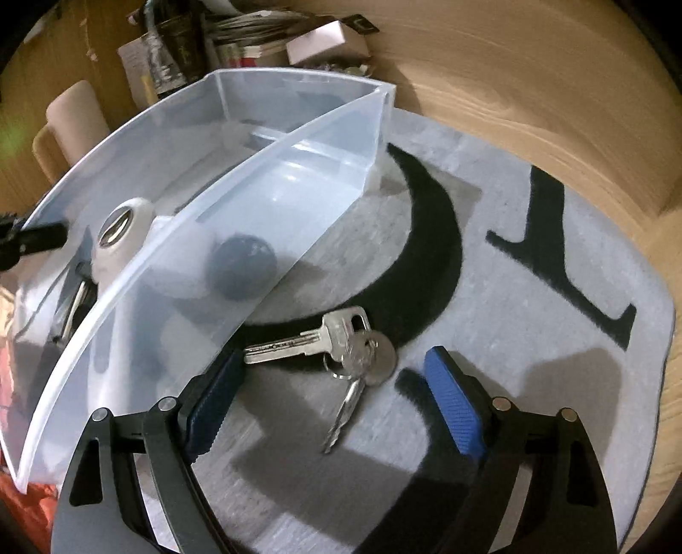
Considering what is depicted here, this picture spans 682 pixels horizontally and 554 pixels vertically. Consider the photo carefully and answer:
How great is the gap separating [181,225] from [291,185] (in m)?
0.05

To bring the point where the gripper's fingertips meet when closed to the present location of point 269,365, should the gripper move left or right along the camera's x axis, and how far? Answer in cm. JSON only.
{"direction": "left", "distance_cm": 3.1}

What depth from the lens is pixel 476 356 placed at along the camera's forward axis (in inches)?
4.46

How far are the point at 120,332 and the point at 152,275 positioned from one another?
0.070ft

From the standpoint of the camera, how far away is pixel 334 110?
9.1 centimetres

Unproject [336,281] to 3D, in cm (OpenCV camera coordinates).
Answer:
(0.1, -0.1, 13.6)

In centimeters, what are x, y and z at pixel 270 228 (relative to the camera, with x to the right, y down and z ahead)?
(-2.6, -2.3, 10.5)

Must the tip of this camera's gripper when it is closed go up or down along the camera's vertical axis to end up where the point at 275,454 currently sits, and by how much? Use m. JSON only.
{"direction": "down", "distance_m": 0.036}

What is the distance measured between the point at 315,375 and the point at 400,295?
0.190 ft

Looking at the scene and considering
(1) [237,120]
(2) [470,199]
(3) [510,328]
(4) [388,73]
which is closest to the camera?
(3) [510,328]

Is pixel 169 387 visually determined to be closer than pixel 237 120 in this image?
Yes

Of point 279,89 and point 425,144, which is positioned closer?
point 279,89

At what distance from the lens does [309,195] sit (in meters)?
0.12

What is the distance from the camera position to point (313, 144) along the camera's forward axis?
9.5 centimetres

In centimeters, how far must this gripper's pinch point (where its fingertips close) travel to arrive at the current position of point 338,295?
3.0

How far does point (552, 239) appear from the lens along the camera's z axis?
0.497 ft

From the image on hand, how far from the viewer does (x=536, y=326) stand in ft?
0.39

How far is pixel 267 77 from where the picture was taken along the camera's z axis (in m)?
0.14

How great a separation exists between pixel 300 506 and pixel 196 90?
0.28 m

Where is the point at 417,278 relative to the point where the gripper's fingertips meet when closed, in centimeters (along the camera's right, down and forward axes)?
(4.3, -3.9, 0.7)

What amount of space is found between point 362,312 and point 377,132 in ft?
0.34

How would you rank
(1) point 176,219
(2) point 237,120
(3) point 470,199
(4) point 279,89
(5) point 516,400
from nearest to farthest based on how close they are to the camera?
(1) point 176,219
(5) point 516,400
(4) point 279,89
(3) point 470,199
(2) point 237,120

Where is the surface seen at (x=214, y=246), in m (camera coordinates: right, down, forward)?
(-0.040, -0.012, 0.080)

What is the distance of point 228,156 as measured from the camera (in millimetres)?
198

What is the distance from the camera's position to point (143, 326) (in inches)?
2.67

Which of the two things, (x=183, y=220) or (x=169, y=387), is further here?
(x=169, y=387)

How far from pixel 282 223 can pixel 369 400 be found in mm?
86
